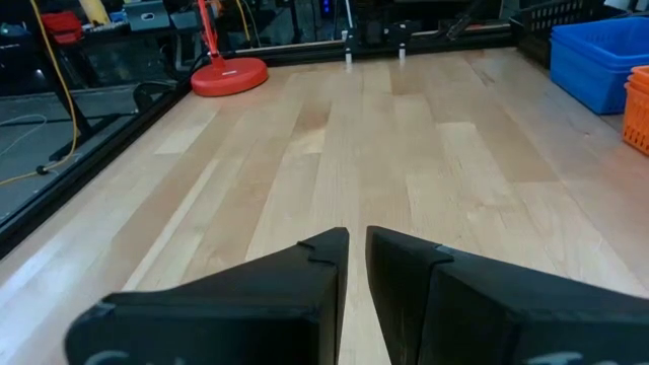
what depth is pixel (80, 198) at
In centimetres, please.
=> ~37.6 cm
Camera distance of pixel (581, 80) (centimetres)?
=> ~41.7 cm
How far back from the lens is pixel (313, 63) (centimetres)?
=> ~68.4 cm
Where along the depth axis is pixel (538, 167), counting from the camera (centimetres)?
=> ~33.3 cm
Which of pixel (407, 319) and pixel (514, 178) is at the greater distance from the camera?
=> Pixel (514, 178)
